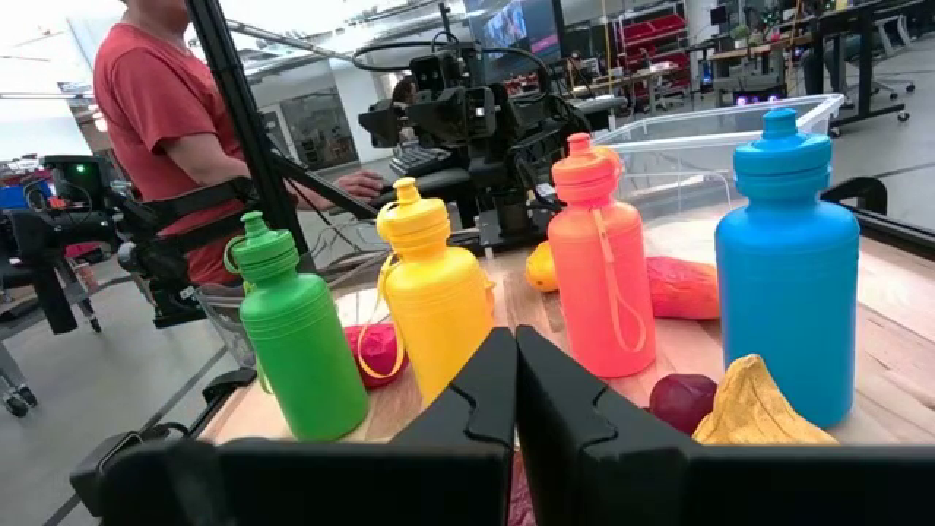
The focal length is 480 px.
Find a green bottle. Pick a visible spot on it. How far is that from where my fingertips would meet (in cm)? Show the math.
Where the fingertips would meet: pixel (515, 347), depth ~ 10.9 cm
Green bottle: pixel (287, 307), depth ~ 35.8 cm
Forward = object depth - fingertip depth = 35.8 - 10.9 = 24.9 cm
Right of the fingertips ~ -14.8 cm
Down from the fingertips ~ 1.3 cm
Straight-line distance = sqrt(forward**2 + right**2 + down**2) = sqrt(24.9**2 + (-14.8)**2 + 1.3**2) = 29.0 cm
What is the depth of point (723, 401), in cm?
24.6
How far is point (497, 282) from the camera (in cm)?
65.6
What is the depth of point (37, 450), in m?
2.304
